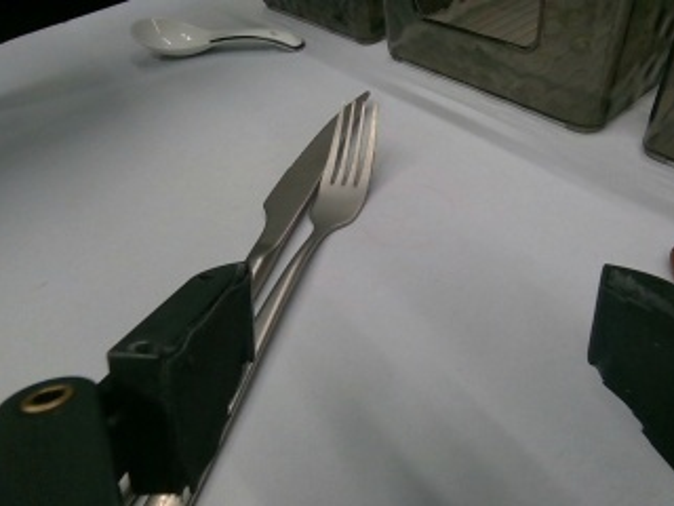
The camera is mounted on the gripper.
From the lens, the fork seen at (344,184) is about 208 millimeters away.
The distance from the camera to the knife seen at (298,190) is 211 millimeters.
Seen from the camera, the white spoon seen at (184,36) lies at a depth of 360 millimeters.
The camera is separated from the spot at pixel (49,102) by 354 millimeters.
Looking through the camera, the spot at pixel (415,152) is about 221 millimeters away.
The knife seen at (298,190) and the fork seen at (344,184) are 21 millimeters apart.
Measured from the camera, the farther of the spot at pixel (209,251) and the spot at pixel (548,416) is the spot at pixel (209,251).
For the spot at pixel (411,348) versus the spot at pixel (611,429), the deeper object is the spot at pixel (411,348).
